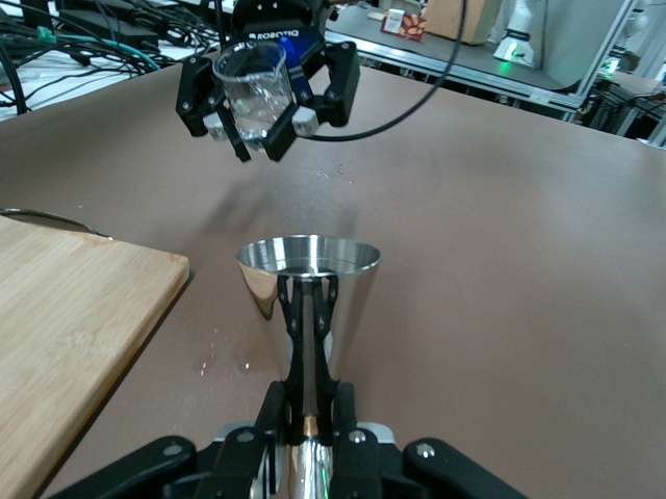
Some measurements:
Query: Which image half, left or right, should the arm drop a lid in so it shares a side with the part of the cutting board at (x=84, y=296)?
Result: left
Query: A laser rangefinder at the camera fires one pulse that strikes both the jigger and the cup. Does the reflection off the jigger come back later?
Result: no
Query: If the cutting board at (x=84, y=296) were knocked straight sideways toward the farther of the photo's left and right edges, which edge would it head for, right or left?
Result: right
